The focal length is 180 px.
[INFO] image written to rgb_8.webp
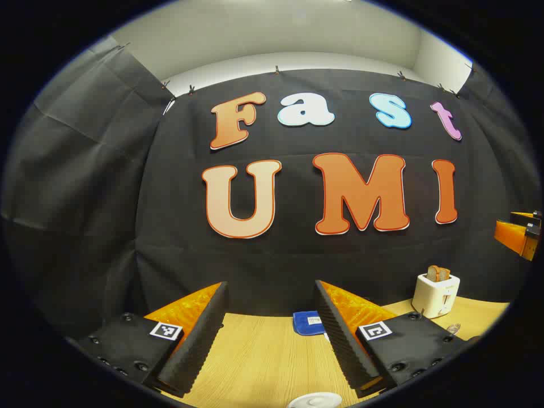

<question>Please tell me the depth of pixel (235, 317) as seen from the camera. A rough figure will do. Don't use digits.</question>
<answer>sixty-one centimetres</answer>
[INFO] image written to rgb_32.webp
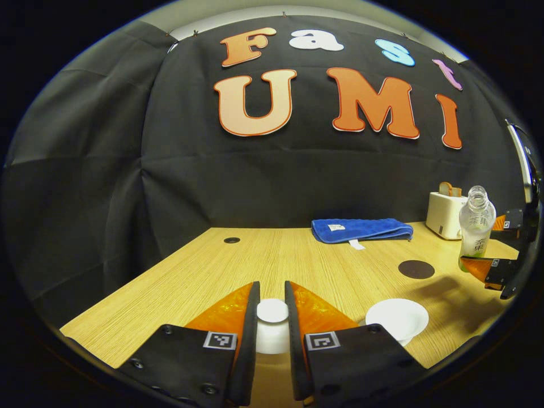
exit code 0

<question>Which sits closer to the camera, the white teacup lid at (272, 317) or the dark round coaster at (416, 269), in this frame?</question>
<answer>the white teacup lid</answer>
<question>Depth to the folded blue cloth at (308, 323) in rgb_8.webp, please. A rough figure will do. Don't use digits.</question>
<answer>fifty-two centimetres</answer>
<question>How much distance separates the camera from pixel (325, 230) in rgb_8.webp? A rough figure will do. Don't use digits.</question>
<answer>fifty-nine centimetres</answer>
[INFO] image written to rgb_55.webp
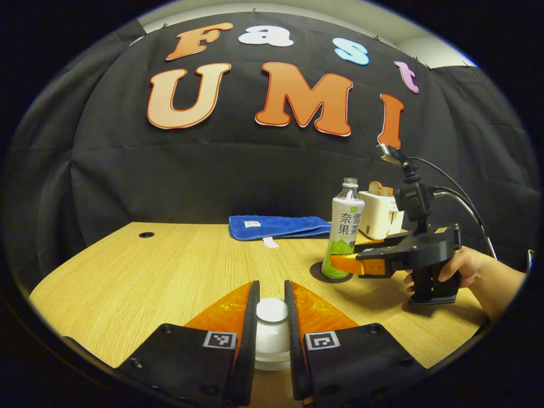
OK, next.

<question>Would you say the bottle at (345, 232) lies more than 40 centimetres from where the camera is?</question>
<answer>no</answer>
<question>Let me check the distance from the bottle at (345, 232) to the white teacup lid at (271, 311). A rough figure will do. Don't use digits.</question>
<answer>twenty-three centimetres</answer>
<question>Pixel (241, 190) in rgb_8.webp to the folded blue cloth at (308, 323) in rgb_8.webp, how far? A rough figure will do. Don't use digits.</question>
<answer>sixty-two centimetres</answer>
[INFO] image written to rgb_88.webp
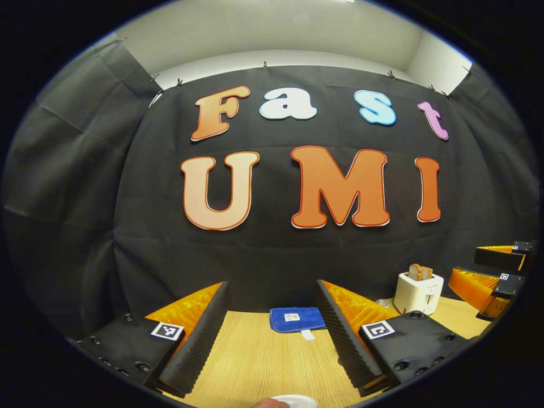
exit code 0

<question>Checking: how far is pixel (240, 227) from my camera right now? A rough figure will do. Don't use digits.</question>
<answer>sixty-two centimetres</answer>
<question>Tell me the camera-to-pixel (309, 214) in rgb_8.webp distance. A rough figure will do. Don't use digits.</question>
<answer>sixty-one centimetres</answer>
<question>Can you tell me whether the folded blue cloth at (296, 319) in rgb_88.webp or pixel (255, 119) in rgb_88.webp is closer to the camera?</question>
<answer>the folded blue cloth at (296, 319) in rgb_88.webp</answer>
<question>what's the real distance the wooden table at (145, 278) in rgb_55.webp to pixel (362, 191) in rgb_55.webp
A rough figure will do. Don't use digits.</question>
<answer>seventy-eight centimetres</answer>
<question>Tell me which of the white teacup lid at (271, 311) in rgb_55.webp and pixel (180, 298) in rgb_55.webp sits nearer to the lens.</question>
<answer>the white teacup lid at (271, 311) in rgb_55.webp</answer>
